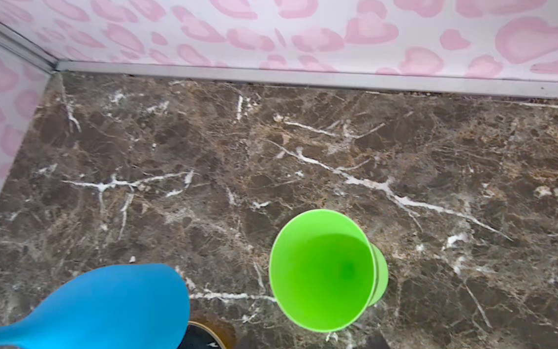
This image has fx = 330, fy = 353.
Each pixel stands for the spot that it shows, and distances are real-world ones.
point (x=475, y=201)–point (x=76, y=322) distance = 388 millimetres
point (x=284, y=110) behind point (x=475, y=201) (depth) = 134 millimetres
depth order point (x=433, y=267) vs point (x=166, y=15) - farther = Point (x=166, y=15)
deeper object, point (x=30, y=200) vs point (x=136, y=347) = Point (x=30, y=200)
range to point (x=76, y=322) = 236 millimetres
